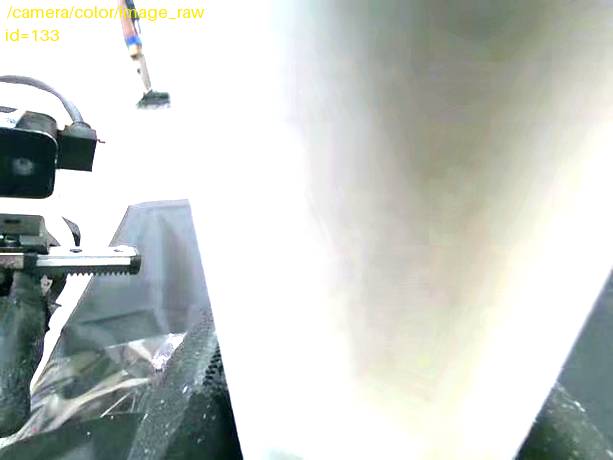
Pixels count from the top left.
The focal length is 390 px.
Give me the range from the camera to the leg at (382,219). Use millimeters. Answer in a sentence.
It's roughly 47 millimeters from the lens.
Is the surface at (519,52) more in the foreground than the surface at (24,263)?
Yes
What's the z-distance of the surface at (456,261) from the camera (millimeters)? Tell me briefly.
Close to 48 millimeters.
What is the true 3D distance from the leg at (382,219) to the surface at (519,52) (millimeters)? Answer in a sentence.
I'd say 22 millimeters.
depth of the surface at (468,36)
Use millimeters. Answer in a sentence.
Its depth is about 39 millimeters.
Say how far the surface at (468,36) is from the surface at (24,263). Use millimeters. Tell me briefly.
Close to 202 millimeters.
